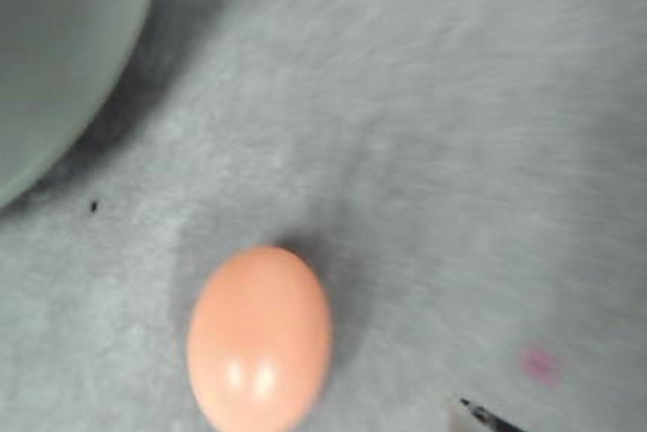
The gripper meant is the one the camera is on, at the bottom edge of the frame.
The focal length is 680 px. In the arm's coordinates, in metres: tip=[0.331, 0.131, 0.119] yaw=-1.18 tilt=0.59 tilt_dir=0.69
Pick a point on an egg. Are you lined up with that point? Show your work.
Egg: at (257, 352)
Where the gripper would land: (269, 414)
Gap right in the image ~ -0.003 m
Gap up in the image ~ 0.017 m
Image right, in the arm's axes = (cos(yaw), sin(yaw)) = (cos(-1.18), sin(-1.18)) = (0.381, -0.925)
Image up, in the arm's axes = (-sin(yaw), cos(yaw)) = (0.925, 0.381)
Move = gap right * image right + gap up * image up = -0.003 * (0.381, -0.925) + 0.017 * (0.925, 0.381) = (0.015, 0.009) m
Target = tip + move = (0.331, 0.131) + (0.015, 0.009) = (0.346, 0.140) m
Length of the move = sqrt(0.015**2 + 0.009**2) = 0.017 m
Lined up (within 0.02 m)? 0.017 < 0.02, so yes
